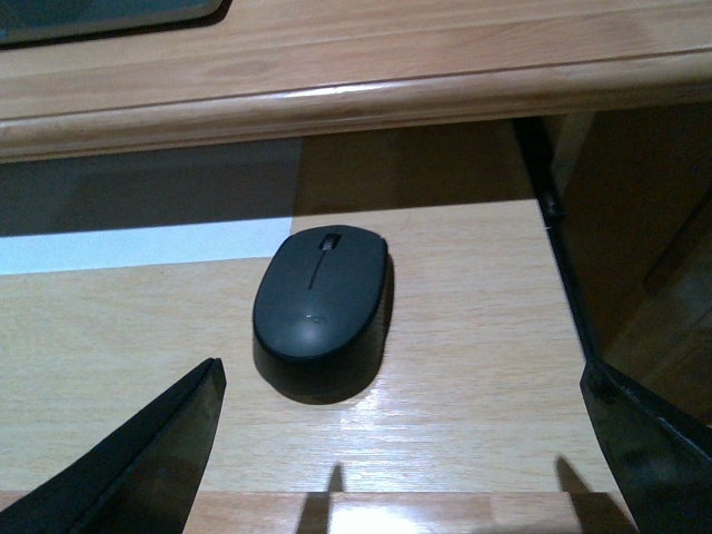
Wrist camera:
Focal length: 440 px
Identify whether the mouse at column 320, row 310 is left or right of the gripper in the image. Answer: left
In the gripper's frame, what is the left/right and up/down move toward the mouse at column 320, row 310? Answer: left by 0.023 m, down by 0.040 m
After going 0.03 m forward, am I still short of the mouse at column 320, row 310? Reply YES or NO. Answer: YES
